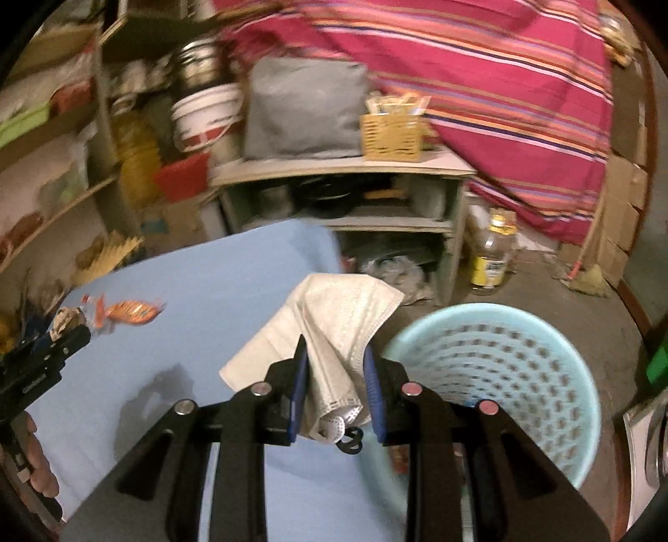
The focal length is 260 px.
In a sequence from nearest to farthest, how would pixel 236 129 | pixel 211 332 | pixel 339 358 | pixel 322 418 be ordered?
1. pixel 322 418
2. pixel 339 358
3. pixel 211 332
4. pixel 236 129

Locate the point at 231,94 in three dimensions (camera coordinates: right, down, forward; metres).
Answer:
(-0.395, -0.689, 0.750)

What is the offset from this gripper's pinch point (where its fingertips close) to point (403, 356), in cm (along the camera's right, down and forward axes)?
(6.4, 4.2, 10.1)

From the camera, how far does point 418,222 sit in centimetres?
74.5

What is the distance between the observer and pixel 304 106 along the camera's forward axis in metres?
0.625

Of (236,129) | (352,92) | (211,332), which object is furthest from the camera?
(236,129)

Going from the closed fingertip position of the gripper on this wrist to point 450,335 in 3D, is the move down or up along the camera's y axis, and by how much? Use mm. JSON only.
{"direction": "down", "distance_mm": 35}

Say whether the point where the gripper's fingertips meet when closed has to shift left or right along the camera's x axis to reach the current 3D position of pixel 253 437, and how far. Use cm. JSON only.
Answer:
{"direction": "left", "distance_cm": 2.3}

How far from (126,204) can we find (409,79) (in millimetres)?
1103

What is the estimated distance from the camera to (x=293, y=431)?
66mm

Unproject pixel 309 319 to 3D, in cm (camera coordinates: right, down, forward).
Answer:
(-1.2, 2.2, 12.4)

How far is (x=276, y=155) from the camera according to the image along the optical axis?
32.32 inches

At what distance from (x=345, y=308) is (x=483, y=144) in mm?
1012

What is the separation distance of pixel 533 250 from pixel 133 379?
1.643 m

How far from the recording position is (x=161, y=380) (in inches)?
9.29

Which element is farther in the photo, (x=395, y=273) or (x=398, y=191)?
(x=395, y=273)

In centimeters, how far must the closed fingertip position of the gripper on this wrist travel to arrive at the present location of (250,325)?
20.1

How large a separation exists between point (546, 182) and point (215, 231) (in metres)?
1.344

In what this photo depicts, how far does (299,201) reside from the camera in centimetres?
85.1

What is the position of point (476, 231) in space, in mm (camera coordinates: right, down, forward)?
(579, -176, 934)

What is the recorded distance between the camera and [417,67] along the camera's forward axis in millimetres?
660

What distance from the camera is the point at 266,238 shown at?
463mm

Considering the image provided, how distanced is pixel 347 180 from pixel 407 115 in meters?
0.305

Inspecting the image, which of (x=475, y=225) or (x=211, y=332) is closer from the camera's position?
(x=211, y=332)

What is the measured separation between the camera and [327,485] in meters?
0.149

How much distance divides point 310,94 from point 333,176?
0.289 meters

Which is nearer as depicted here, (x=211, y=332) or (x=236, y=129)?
(x=211, y=332)
